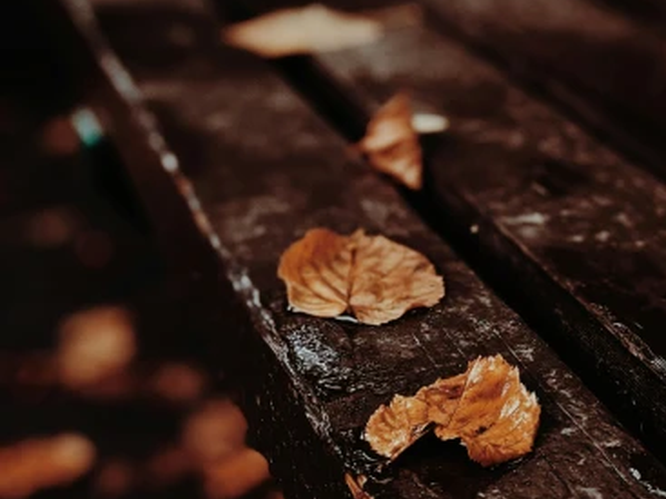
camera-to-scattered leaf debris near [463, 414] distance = 14.9 inches
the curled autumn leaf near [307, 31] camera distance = 24.2 inches
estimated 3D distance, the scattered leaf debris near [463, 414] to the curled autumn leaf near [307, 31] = 10.4 inches
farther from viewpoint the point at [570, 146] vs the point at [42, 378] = the point at [42, 378]
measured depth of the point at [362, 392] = 15.5 inches
